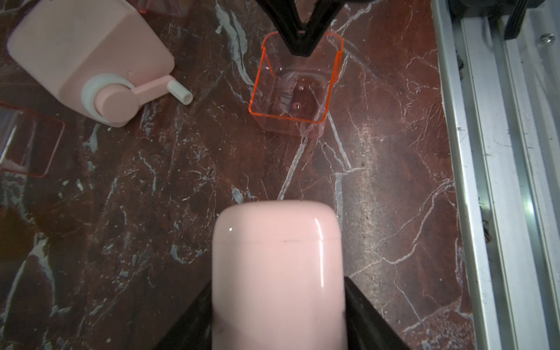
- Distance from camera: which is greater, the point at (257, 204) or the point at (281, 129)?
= point at (281, 129)
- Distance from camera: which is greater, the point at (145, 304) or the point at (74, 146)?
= point at (74, 146)
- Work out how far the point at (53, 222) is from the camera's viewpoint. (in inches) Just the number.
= 6.5
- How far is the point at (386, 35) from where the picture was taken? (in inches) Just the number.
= 7.0
